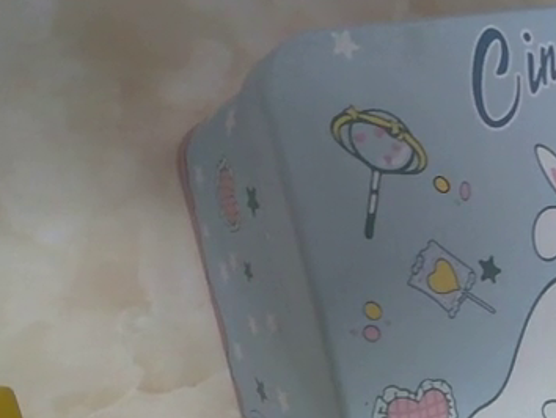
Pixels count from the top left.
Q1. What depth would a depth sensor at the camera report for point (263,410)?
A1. The z-distance from the camera to point (263,410) is 16.2 centimetres.

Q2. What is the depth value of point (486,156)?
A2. From the lens, point (486,156) is about 13.3 centimetres away.

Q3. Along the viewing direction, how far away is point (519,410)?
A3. From where the picture was taken, point (519,410) is about 12.9 centimetres away.

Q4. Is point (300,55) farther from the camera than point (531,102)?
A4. nope

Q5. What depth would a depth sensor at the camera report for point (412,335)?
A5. Point (412,335) appears at a camera distance of 12.1 centimetres.

